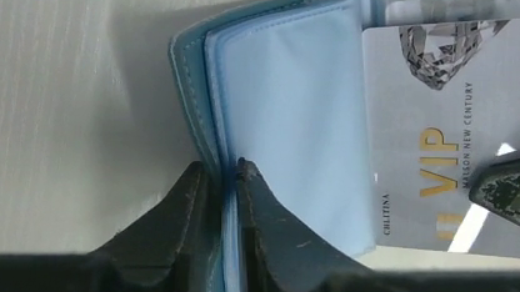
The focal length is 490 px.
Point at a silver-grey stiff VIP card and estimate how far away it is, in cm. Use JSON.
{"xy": [455, 91], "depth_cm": 15.6}
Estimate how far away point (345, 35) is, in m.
0.158
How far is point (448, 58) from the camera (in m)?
0.155
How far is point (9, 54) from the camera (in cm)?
12.4
